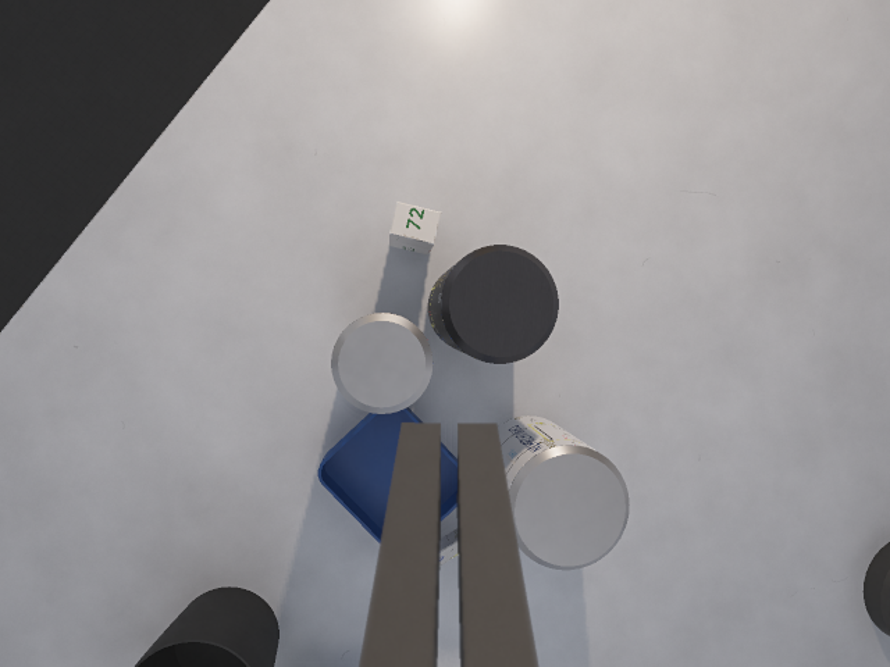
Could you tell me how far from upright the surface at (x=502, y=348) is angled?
Roughly 90 degrees.
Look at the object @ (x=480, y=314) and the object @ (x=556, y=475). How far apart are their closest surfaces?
Roughly 56 millimetres.
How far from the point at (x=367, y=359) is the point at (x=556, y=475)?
Roughly 130 millimetres.
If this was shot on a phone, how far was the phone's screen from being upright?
Roughly 84 degrees.
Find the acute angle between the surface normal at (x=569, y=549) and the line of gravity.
Roughly 0 degrees.
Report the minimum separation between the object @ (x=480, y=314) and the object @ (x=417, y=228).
Roughly 18 millimetres.
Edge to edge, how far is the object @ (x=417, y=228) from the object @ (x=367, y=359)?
Roughly 49 millimetres.
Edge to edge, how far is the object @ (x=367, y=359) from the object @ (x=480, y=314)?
Roughly 12 millimetres.
